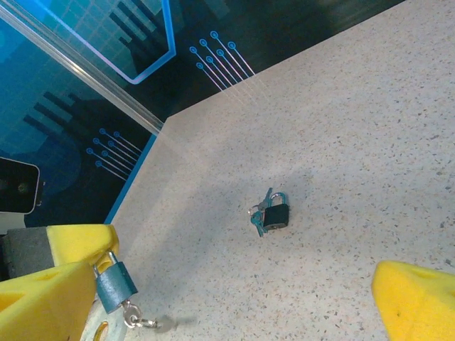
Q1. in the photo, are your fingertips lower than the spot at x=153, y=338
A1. no

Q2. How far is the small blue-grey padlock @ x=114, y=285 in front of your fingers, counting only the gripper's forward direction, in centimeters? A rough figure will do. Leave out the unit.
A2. 6

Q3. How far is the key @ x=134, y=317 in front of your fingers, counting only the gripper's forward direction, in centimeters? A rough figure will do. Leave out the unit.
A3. 5

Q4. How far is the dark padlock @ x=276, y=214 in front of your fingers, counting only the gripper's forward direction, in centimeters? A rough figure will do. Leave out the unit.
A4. 22

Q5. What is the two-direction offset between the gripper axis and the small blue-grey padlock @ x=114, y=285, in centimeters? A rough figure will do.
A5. 8 to the left, 8 down

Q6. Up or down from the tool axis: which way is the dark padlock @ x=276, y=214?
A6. down

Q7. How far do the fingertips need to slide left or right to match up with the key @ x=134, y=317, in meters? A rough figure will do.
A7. 0.06 to the left

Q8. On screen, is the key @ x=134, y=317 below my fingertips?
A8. yes

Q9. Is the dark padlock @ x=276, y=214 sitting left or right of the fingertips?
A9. right

